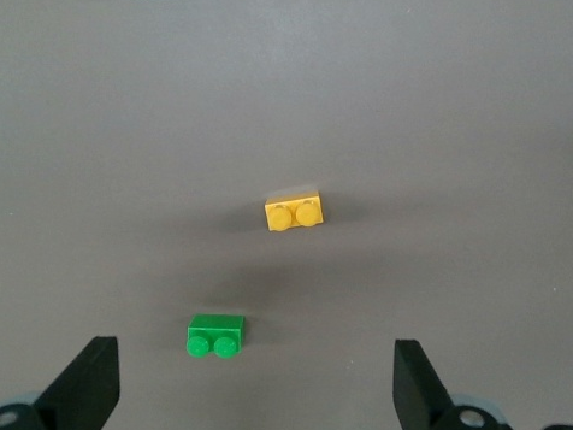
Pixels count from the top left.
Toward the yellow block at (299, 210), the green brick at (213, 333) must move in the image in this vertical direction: up.
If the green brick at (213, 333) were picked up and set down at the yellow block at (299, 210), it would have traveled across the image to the right.
